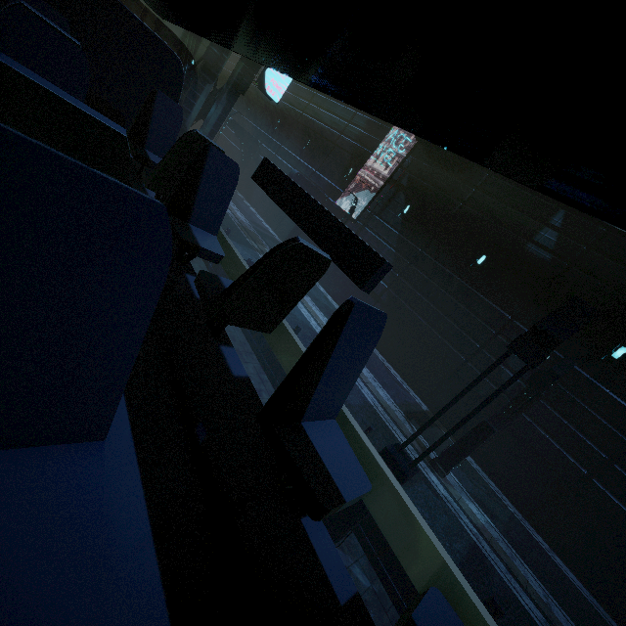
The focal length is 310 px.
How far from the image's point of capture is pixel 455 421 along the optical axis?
1530 centimetres

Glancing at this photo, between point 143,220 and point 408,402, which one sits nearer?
point 143,220

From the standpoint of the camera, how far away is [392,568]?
18.9ft

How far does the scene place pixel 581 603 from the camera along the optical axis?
10.3 meters

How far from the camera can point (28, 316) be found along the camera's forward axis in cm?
65

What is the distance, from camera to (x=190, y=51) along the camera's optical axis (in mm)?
10148

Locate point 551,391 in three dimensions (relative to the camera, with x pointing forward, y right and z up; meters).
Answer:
(13.15, 10.01, -3.31)

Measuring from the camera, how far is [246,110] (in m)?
33.8

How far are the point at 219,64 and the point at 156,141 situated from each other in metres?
6.86

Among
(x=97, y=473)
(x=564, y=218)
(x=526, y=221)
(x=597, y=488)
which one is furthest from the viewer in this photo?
(x=526, y=221)

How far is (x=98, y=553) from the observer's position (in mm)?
706

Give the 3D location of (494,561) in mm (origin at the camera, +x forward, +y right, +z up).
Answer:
(8852, 5131, -7040)

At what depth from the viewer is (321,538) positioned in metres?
1.52

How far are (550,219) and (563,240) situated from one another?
119 cm

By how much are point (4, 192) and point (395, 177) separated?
2212 cm

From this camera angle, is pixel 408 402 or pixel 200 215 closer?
pixel 200 215

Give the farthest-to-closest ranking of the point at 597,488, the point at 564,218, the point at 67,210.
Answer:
1. the point at 564,218
2. the point at 597,488
3. the point at 67,210

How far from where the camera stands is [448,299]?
54.1 feet

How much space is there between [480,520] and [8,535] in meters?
13.1

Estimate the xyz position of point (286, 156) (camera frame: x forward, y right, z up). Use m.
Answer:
(27.56, -2.37, 13.82)

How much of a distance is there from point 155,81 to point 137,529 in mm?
5666

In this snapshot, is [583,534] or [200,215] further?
[583,534]

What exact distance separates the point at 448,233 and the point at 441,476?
12529 mm
